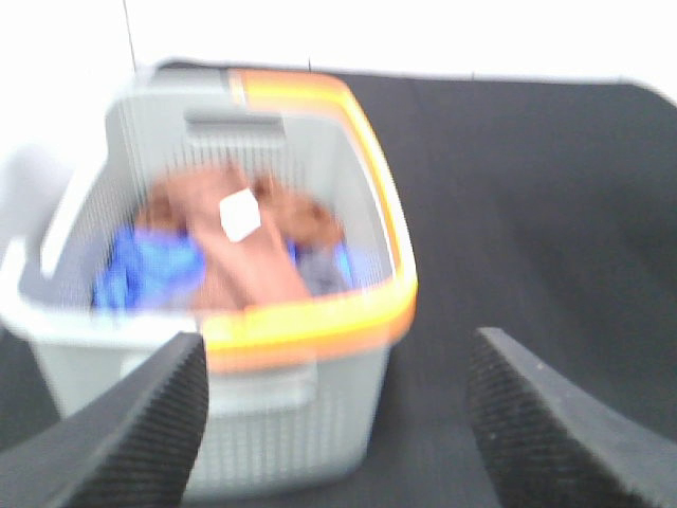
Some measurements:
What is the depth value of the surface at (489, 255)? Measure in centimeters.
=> ~66.5 cm
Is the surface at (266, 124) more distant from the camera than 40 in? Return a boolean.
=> false
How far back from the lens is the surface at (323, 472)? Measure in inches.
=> ~16.8 in
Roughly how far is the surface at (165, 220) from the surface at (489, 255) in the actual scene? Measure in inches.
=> ~15.5 in
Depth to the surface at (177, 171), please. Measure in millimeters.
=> ~621 mm
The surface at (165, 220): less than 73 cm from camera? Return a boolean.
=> true
